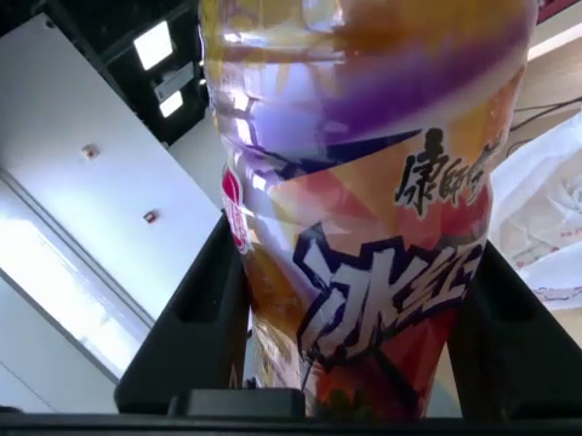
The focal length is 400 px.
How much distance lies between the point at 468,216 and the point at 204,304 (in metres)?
0.057

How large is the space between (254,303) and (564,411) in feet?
0.204

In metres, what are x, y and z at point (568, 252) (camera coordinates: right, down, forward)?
(0.269, 0.034, 0.367)

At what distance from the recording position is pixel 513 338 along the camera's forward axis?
0.238 feet

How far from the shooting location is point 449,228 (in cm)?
7.0

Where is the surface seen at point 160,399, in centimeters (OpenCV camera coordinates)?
(-2.1, 3.0, 6.6)

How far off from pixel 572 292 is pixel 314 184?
408 mm

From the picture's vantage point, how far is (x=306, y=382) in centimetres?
9.0

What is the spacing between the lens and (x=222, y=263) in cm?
9.7

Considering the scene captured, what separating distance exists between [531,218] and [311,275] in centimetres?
58.1

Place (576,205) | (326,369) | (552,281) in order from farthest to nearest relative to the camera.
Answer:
(576,205)
(552,281)
(326,369)

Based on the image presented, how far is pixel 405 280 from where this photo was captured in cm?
7.4

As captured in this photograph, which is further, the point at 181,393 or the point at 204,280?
the point at 204,280

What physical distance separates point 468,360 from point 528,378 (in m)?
0.019

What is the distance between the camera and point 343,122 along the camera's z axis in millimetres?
60

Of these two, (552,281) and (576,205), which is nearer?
(552,281)

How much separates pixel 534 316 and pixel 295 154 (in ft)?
0.193

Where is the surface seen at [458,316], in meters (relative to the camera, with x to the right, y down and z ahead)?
(0.039, 0.023, 0.088)

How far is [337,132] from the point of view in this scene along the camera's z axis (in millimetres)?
61

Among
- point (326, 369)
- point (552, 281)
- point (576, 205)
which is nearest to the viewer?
point (326, 369)

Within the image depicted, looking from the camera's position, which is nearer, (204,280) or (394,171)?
(394,171)

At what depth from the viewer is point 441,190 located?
2.60 inches

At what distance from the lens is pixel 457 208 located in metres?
0.069
